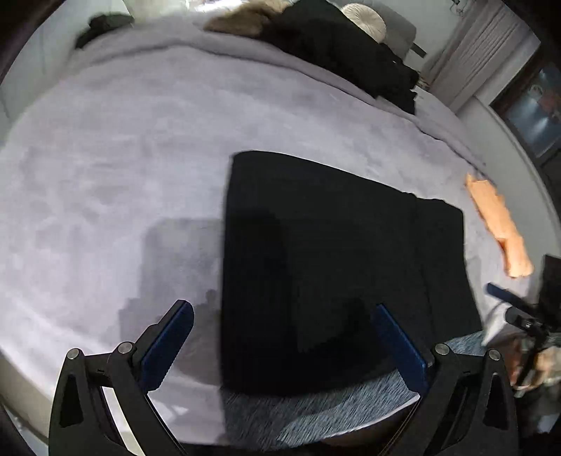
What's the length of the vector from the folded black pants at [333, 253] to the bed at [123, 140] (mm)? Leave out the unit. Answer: 262
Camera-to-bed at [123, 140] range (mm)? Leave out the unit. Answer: 183
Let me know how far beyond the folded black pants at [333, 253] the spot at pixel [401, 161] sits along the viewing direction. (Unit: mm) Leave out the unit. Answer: 137
